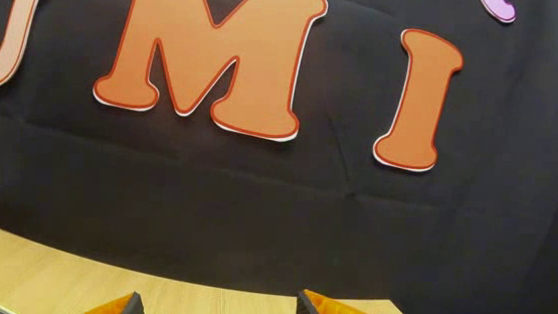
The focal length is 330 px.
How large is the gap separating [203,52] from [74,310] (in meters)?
0.547

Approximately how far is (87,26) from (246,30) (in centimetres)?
28.1

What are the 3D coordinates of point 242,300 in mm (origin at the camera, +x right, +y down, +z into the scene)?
(-63, 341, 617)

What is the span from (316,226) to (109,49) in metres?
0.525

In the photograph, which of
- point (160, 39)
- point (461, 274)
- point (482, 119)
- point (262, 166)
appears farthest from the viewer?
point (461, 274)

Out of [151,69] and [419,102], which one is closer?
[151,69]

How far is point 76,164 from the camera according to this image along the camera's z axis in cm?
50.7

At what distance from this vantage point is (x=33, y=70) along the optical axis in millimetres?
446

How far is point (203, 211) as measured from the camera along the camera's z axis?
1.862 ft

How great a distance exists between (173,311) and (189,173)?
0.297 metres

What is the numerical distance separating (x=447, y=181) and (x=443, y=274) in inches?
11.36

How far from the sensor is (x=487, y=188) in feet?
2.153

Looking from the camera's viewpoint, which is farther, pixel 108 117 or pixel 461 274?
pixel 461 274

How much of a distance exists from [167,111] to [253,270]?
0.396m

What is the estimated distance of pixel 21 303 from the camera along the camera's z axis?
14.17 inches

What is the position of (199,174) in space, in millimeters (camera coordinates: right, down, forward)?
(-135, 35, 543)

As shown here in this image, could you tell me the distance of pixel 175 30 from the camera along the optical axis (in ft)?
1.553

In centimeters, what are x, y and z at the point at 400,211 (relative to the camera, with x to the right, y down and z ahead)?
(25.5, 12.6, 62.8)

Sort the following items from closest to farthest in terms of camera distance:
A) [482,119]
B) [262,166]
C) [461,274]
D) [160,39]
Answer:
[160,39] → [262,166] → [482,119] → [461,274]

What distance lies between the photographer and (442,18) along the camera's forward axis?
548 mm

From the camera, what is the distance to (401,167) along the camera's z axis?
59.8 cm

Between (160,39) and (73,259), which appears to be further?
(73,259)

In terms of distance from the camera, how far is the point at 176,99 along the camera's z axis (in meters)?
0.499
